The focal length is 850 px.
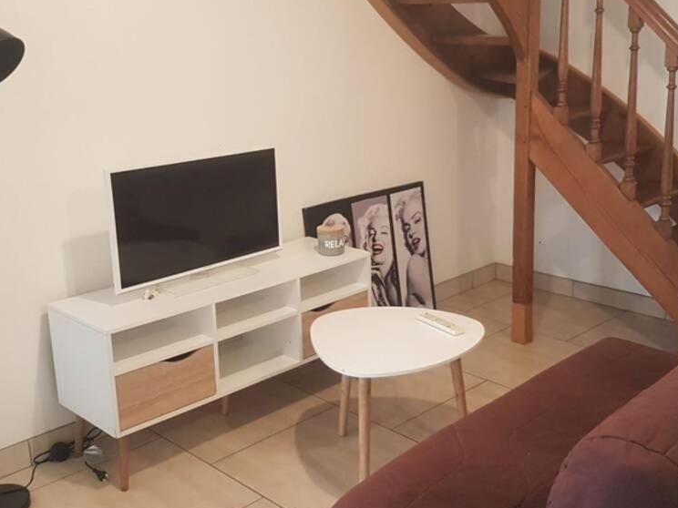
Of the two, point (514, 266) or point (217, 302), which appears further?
point (514, 266)

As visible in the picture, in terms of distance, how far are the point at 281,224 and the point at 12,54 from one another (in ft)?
4.85

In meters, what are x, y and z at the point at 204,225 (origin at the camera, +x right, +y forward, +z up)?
(-0.47, 3.00, 0.10)

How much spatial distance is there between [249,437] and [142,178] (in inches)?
40.4

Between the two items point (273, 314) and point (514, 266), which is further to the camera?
point (514, 266)

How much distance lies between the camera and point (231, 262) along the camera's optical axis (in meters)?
3.16

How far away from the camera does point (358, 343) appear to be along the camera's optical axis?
8.79 feet

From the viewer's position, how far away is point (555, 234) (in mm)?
4506

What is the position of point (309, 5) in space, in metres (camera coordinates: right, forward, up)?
(-0.12, 3.55, 1.04)

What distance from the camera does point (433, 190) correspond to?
4316mm

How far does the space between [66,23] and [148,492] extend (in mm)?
1558

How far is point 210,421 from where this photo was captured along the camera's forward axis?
3.26 m

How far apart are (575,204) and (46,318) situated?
85.1 inches

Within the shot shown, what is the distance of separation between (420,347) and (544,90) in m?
1.90

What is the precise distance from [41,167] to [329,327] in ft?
3.56

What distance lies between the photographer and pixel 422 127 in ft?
13.7

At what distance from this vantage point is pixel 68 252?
2954mm

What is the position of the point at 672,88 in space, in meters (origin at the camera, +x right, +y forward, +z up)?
(1.24, 3.09, 0.61)

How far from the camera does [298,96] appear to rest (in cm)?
359

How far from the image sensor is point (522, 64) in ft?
11.8

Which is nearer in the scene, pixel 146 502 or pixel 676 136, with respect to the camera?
pixel 146 502
